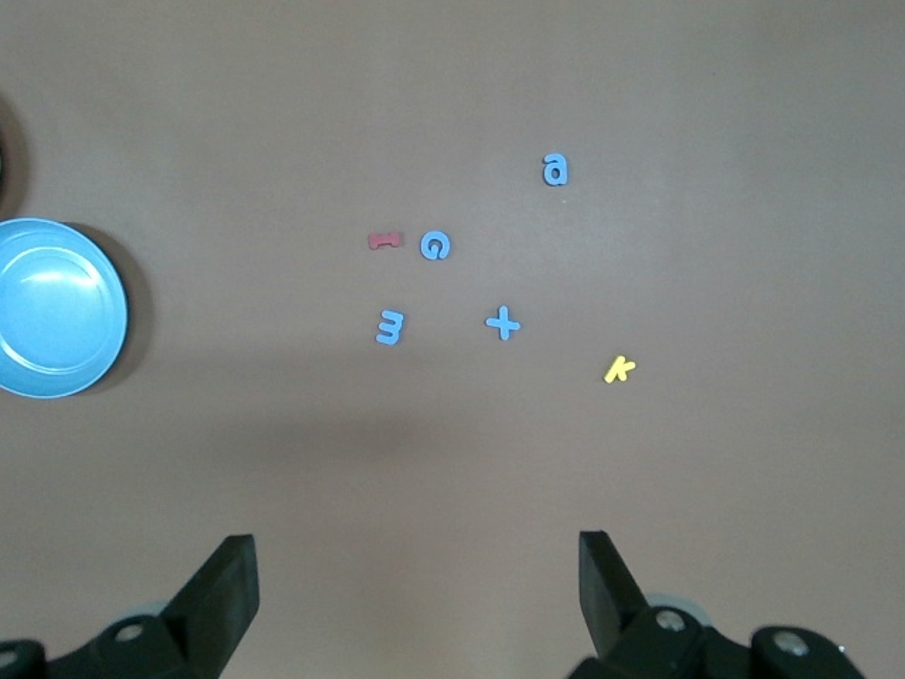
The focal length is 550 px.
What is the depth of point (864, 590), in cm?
64.1
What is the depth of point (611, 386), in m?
0.621
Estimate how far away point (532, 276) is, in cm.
60.9
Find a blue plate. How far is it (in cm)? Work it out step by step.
Pixel: (64, 314)
Edges: (63, 225), (63, 395)
Apparent size = 395 − 225 = 170 px
Physical size ≈ 18.8 cm
Distance = focal length × physical size / apparent size = 550 × 18.8 / 170 = 60.8 cm
